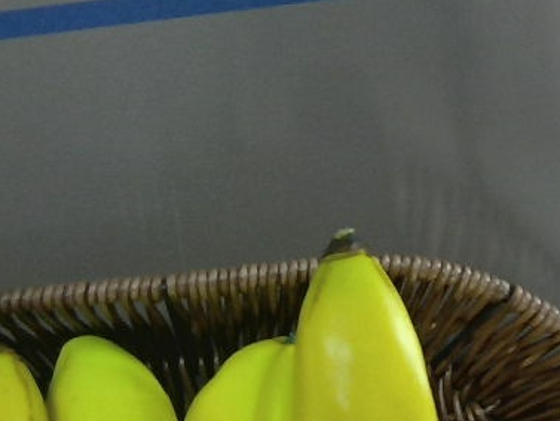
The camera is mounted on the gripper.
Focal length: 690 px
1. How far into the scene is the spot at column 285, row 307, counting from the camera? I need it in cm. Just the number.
22.5
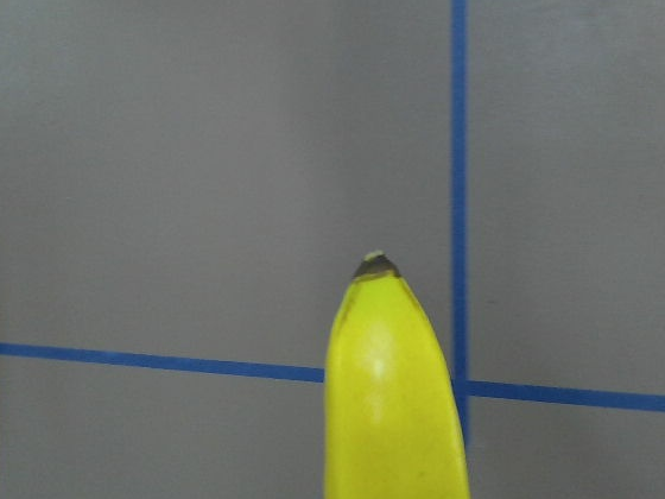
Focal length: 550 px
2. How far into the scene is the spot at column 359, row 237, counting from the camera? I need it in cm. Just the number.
37.9
